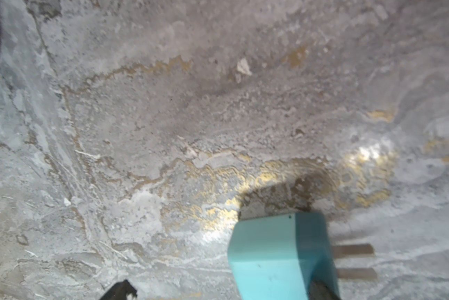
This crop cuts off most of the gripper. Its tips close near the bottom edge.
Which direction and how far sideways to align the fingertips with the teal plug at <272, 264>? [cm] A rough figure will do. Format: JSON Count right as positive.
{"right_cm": 2}

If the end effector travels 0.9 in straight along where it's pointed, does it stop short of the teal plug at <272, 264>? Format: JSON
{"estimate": false}

